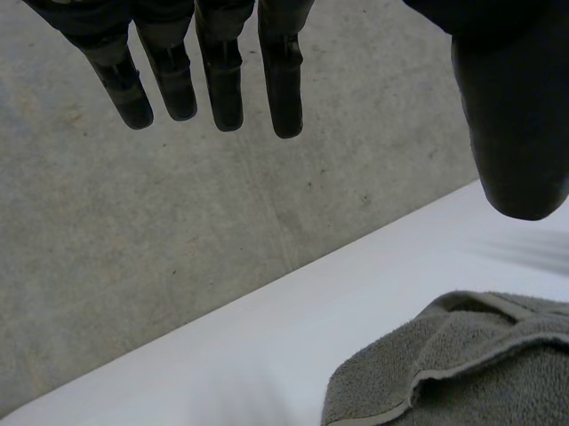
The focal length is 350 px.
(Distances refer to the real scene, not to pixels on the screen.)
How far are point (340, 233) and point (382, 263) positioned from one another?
14.0 cm

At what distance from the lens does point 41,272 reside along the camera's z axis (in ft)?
1.85

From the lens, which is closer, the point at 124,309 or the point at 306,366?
the point at 306,366

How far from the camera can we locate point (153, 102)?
1.951 feet

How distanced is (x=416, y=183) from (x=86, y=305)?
713mm

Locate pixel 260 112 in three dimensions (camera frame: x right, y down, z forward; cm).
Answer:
(-4.6, -19.7, 66.2)

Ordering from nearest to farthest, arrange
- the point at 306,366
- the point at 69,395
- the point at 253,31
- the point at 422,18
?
the point at 306,366
the point at 69,395
the point at 253,31
the point at 422,18

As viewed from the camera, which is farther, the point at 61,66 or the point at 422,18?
the point at 422,18

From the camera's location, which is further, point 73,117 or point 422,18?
point 422,18

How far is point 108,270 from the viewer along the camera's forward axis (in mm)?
597

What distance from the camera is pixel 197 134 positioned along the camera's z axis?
62.6 cm

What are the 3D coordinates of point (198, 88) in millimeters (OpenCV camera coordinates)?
(-154, -227, 618)

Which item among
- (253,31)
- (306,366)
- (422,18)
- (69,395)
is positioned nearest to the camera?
(306,366)

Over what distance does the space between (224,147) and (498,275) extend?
495mm

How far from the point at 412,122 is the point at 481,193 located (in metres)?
0.23

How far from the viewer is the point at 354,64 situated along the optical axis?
0.72m

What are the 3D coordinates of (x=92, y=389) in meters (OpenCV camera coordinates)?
(-0.300, 0.270, 0.537)

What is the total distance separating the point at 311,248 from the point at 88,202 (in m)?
0.42

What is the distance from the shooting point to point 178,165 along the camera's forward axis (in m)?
0.62

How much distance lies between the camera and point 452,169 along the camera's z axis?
2.740 feet

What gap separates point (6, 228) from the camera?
54.1 centimetres

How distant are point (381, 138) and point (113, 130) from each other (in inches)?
20.85

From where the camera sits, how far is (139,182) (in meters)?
0.60
